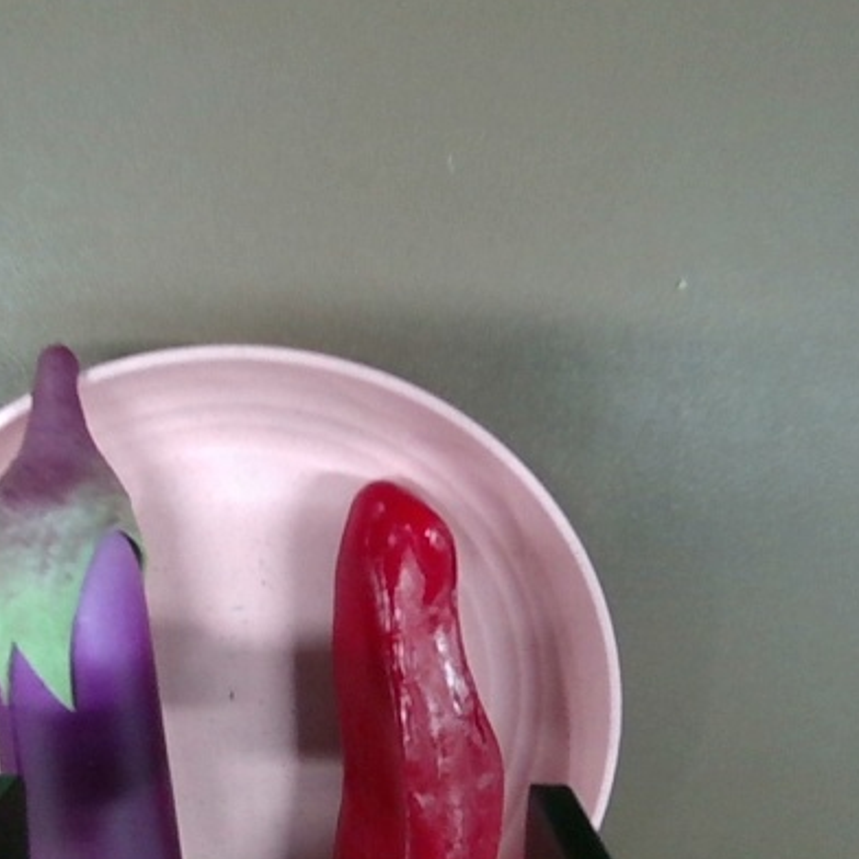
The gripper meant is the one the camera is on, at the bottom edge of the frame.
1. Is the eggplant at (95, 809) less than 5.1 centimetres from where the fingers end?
Yes.
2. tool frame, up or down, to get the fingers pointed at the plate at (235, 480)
Up.
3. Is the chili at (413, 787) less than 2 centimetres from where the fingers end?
No.
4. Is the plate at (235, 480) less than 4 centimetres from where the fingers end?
No.
